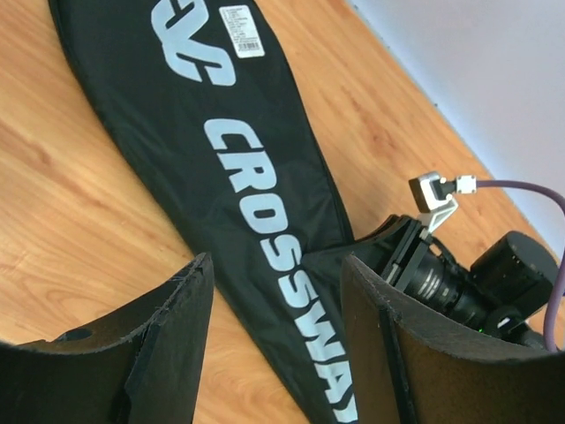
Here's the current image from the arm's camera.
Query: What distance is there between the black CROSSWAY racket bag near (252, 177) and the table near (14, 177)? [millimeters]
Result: approx. 207 mm
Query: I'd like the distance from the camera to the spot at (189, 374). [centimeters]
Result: approx. 11 cm
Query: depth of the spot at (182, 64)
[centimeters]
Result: approx. 38 cm
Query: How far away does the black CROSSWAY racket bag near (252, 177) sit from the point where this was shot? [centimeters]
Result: approx. 40 cm
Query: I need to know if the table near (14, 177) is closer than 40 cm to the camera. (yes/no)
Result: yes
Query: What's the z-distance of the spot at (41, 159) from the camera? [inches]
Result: approx. 13 in
